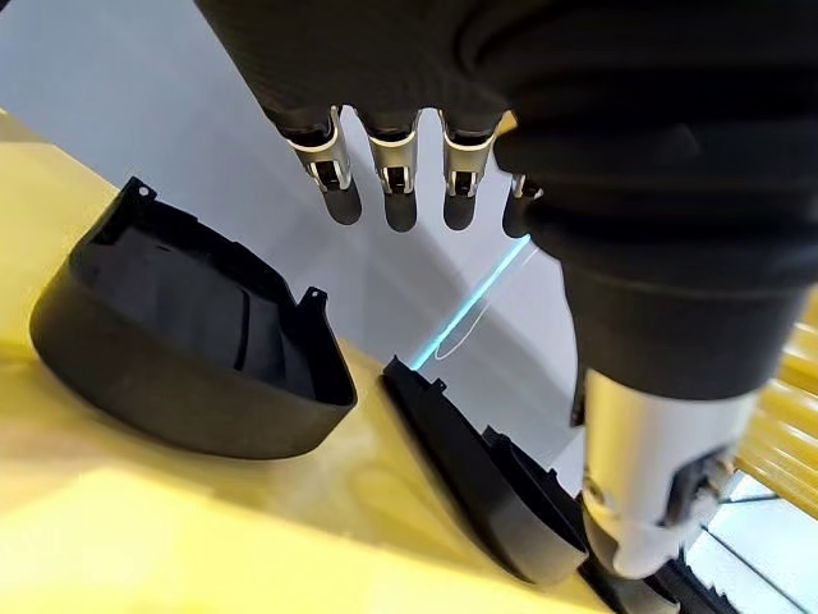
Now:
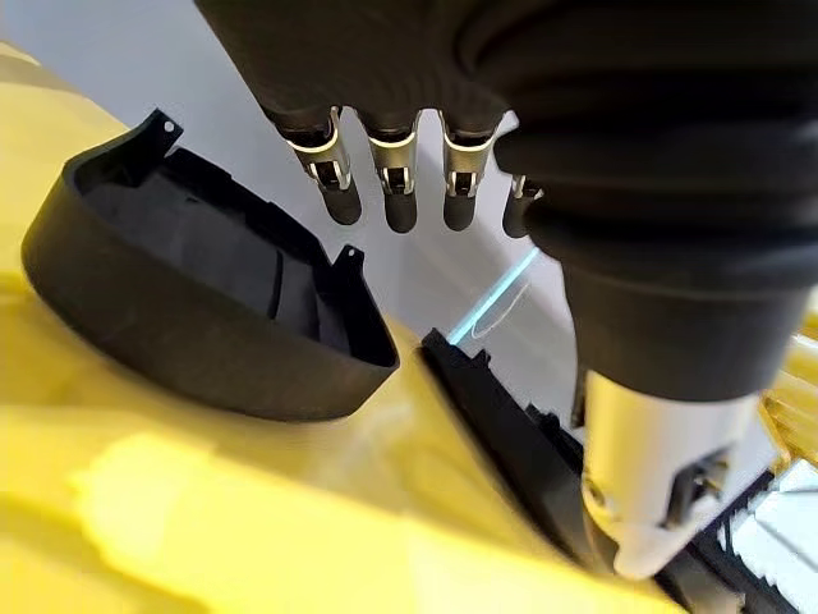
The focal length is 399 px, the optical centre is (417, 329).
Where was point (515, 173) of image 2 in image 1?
on the gripper
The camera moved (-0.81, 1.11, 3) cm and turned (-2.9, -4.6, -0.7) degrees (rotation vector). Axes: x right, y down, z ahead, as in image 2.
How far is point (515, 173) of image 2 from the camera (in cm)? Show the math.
Match in image 1: it moves with the camera, so can't triangulate
Estimated depth ≈ 6.5 cm
